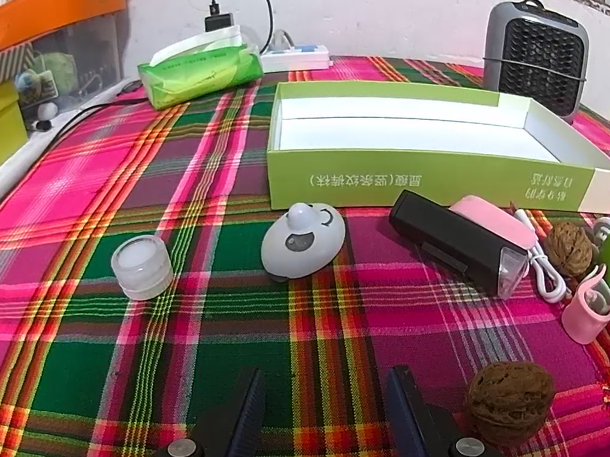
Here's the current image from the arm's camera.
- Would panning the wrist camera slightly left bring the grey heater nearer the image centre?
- no
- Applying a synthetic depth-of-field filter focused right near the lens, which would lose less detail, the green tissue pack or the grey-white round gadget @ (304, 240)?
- the grey-white round gadget
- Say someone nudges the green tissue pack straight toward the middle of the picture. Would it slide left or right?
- right
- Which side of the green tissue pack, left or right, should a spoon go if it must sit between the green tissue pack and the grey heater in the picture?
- right
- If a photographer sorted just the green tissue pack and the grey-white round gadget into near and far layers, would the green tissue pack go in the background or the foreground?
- the background
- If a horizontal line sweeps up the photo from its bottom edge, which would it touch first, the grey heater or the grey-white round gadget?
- the grey-white round gadget
